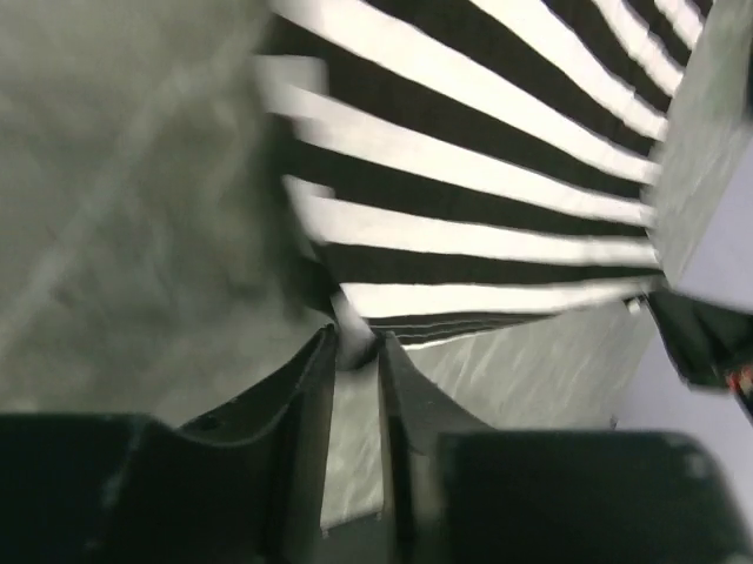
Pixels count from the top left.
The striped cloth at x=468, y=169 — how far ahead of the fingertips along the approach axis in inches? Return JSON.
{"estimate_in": 4.5}
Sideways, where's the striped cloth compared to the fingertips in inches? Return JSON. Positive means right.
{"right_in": 2.1}
